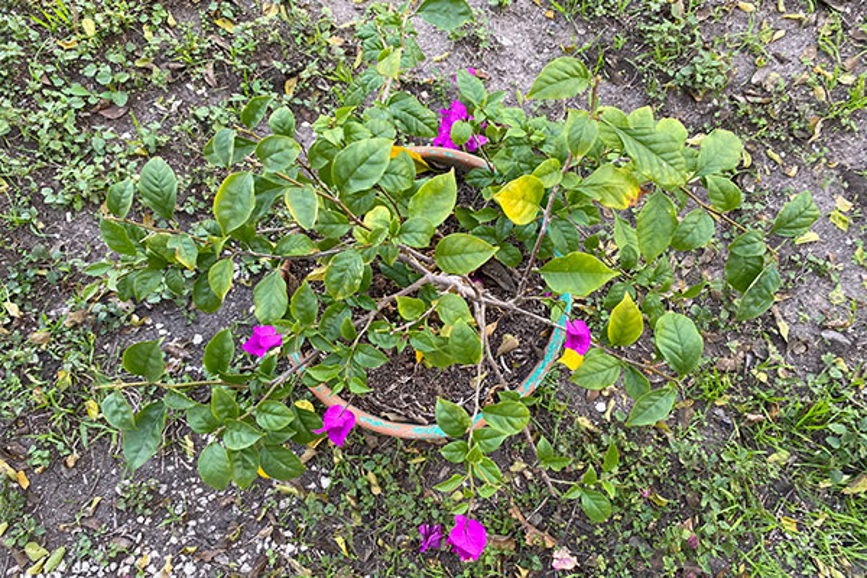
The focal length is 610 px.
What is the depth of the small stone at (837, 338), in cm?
231.8
